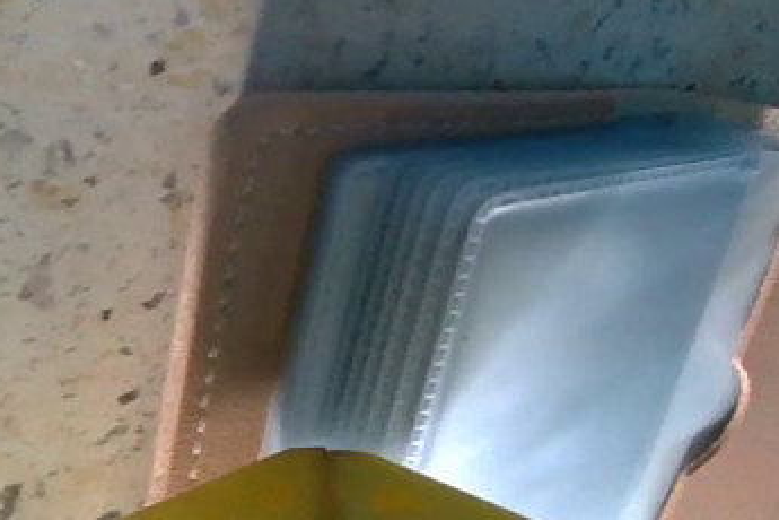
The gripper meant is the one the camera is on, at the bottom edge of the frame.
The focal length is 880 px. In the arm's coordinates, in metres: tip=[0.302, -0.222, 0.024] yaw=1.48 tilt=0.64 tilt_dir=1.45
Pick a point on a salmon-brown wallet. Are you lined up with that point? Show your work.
Salmon-brown wallet: at (235, 292)
Spot straight below the gripper: (254, 421)
Offset right in the picture ≈ -0.004 m
Offset up in the picture ≈ 0.023 m
Picture right, in the arm's axes = (cos(yaw), sin(yaw)) = (cos(1.48), sin(1.48)) = (0.091, 0.996)
Picture up, in the arm's axes = (-sin(yaw), cos(yaw)) = (-0.996, 0.091)
Move = offset right × picture right + offset up × picture up = -0.004 × (0.091, 0.996) + 0.023 × (-0.996, 0.091) = (-0.023, -0.002) m
Target = tip + move = (0.302, -0.222) + (-0.023, -0.002) = (0.279, -0.224) m
Length of the move = √((-0.023)² + (-0.002)²) = 0.023 m
Lined up (within 0.02 m)? 0.023 ≥ 0.02, so no
